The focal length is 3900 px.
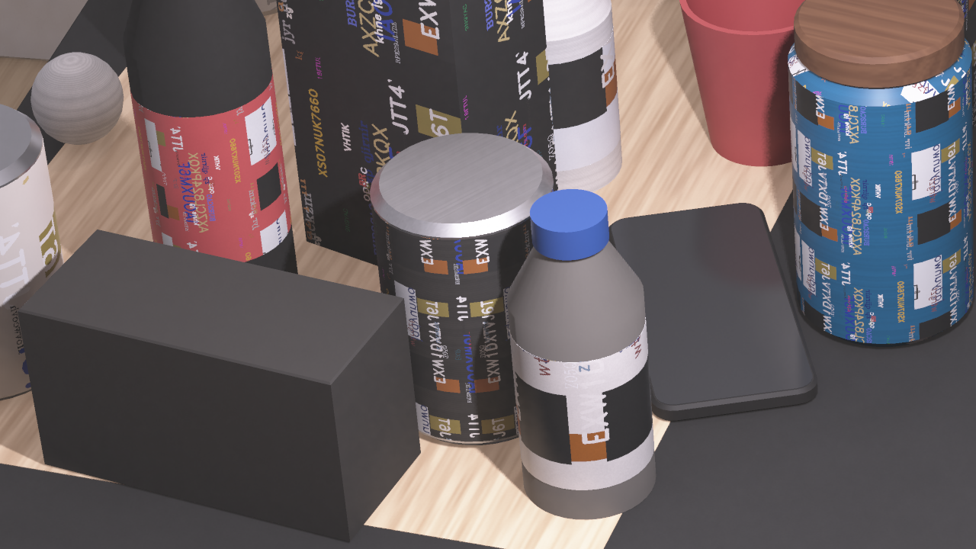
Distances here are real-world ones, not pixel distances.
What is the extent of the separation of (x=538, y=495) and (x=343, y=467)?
82 millimetres

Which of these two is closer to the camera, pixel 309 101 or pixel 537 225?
pixel 537 225

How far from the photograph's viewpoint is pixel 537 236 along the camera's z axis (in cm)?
149.9

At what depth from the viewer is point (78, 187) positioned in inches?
70.22

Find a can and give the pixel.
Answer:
(458, 273)

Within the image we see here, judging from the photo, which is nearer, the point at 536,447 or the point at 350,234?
the point at 536,447

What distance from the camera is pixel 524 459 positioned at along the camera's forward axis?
5.114 feet

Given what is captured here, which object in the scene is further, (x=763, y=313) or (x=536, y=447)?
(x=763, y=313)

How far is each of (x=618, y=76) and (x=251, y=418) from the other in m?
0.359

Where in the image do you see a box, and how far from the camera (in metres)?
[223, 383], 1.536 metres

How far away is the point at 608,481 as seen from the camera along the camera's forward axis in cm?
154.4

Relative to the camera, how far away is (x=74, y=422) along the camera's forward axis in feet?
5.211

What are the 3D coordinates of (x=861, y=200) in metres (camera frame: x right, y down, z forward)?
(0.152, -0.030, 1.588)

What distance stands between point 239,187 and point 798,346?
243 mm

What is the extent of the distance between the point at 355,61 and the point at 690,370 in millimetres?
194

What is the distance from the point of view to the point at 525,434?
154.7cm

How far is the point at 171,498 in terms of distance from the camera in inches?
62.48

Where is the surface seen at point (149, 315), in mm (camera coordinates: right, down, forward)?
(-135, 16, 1556)

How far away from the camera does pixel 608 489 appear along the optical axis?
5.074 ft
